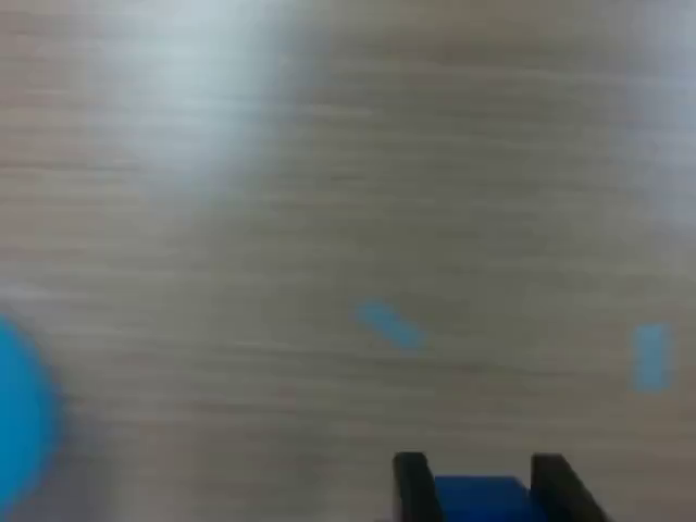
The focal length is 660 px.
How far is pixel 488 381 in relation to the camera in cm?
23.8

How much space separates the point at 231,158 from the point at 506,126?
0.314 feet

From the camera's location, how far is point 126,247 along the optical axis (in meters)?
0.233

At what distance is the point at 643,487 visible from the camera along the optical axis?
242mm

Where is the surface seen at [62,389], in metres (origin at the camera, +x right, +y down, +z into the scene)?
(-0.100, 0.045, 0.237)

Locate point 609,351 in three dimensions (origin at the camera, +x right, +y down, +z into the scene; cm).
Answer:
(9.3, 3.1, 23.7)

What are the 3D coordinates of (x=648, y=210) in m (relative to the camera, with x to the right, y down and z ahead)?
(0.105, -0.018, 0.233)

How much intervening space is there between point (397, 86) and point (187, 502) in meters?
0.165

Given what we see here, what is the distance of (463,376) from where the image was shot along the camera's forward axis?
0.238 meters

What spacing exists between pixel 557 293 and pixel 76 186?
171 mm

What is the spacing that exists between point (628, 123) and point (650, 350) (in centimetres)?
8.0

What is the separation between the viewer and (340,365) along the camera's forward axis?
0.237 meters

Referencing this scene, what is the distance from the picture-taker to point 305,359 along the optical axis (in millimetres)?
237

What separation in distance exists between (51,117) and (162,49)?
45 millimetres

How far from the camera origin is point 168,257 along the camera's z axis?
233mm

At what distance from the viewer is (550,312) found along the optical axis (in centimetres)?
23.6

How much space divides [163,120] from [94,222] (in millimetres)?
43

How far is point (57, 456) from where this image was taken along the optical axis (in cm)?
23.9
